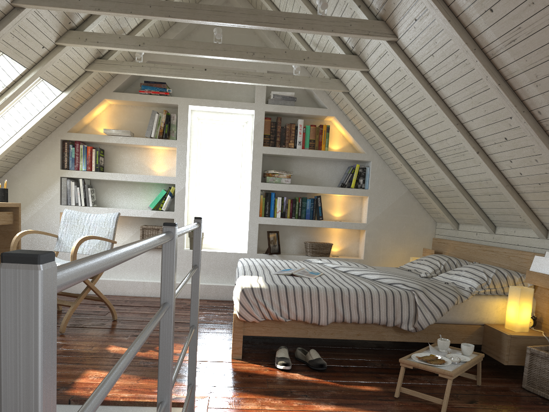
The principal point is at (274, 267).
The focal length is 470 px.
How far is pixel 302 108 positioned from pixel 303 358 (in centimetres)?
258

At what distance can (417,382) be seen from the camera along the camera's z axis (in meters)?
2.53

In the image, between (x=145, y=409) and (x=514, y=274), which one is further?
(x=514, y=274)

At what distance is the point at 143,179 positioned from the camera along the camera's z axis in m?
4.35

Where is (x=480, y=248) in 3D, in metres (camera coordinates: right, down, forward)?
(1.54, -0.14, 3.53)

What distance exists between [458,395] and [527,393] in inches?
16.1

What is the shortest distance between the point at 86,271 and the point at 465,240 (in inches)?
155

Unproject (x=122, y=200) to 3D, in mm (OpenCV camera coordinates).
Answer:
(-1467, -641, 4551)

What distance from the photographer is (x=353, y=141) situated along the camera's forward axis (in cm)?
450

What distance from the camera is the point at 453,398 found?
234cm

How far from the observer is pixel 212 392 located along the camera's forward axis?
7.32 ft

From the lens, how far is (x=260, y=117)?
435 centimetres

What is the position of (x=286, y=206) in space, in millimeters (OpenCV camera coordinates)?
(115, -579, 4513)

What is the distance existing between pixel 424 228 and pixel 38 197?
3.63m

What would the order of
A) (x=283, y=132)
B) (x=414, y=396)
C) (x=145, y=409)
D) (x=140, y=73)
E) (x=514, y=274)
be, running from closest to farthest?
(x=145, y=409), (x=414, y=396), (x=514, y=274), (x=140, y=73), (x=283, y=132)

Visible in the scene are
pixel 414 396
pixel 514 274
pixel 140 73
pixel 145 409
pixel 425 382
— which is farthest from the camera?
pixel 140 73

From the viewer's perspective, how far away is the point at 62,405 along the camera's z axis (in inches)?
81.4

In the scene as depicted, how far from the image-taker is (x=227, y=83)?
4.49 metres

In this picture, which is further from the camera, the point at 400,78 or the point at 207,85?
the point at 207,85

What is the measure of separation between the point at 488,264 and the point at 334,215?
1688 millimetres

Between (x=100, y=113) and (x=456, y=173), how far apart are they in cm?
322

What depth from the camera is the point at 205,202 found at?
4.77 m

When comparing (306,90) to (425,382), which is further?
(306,90)
